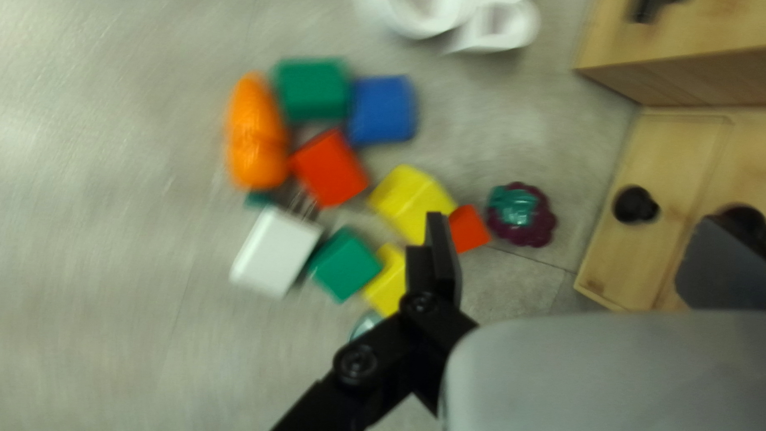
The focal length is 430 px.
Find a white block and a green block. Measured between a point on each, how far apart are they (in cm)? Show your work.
White block: at (283, 237), depth ~ 27.5 cm
Green block: at (312, 83), depth ~ 24.9 cm
Difference in the image plane ~ 9.4 cm
Depth difference = 27.5 - 24.9 = 2.6 cm
Straight-line distance = sqrt(difference in the image plane**2 + depth difference**2) = sqrt(9.4**2 + 2.6**2) = 9.8 cm
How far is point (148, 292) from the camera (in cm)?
28.1
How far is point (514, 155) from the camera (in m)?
0.345
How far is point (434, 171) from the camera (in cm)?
32.6
